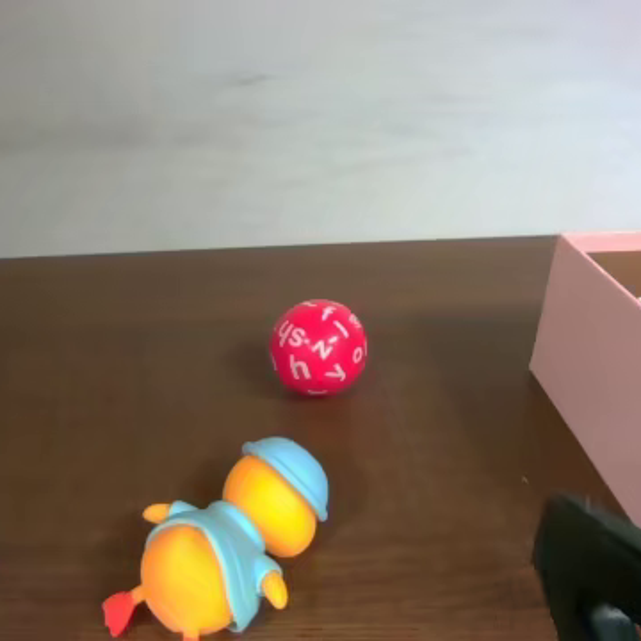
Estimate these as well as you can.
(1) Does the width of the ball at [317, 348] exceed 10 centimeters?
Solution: No
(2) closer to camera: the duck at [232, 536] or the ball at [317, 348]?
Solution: The duck
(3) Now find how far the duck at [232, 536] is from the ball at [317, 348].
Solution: Roughly 0.147 meters
